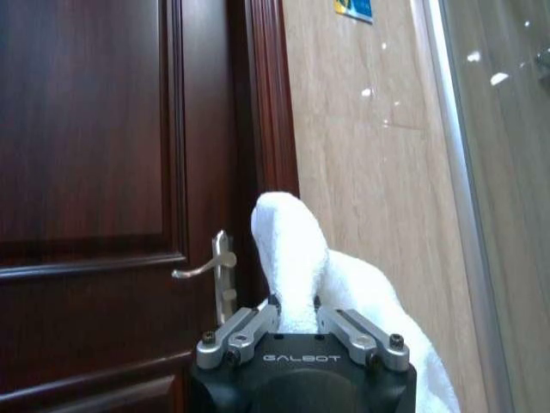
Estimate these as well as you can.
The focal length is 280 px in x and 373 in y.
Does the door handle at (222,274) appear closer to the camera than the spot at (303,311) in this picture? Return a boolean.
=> False
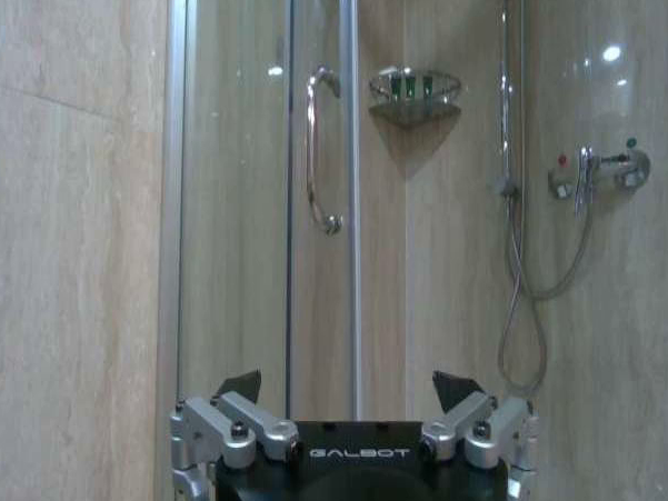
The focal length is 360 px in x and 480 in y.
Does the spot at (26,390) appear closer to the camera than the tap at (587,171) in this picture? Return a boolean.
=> True
